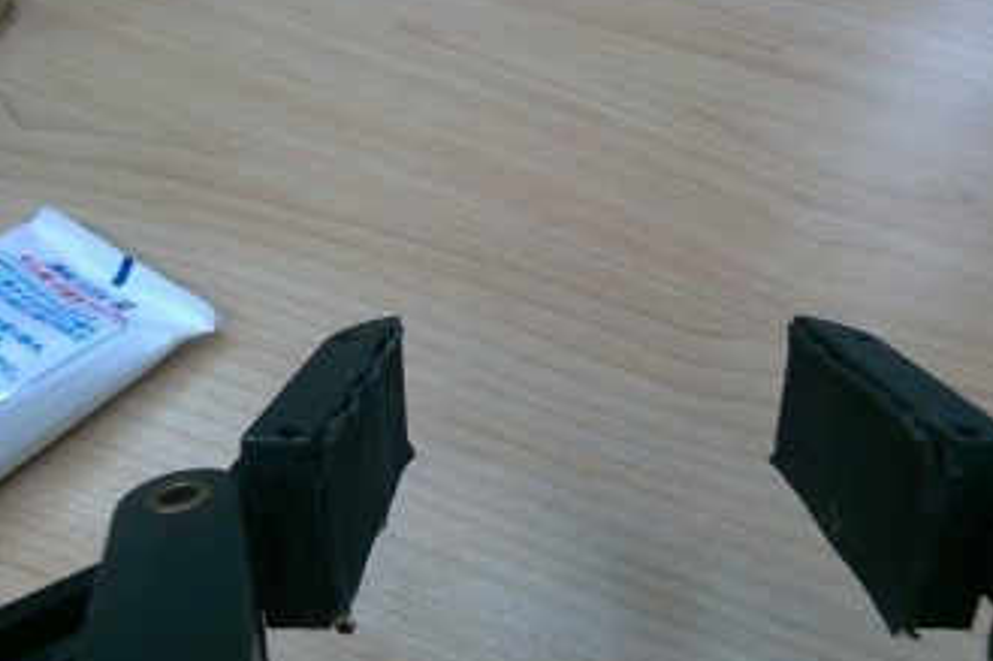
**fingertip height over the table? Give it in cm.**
The tips are 4.3 cm up.

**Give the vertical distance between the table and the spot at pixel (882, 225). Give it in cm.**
It's 0.0 cm up.

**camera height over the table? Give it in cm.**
It's 13.7 cm up.

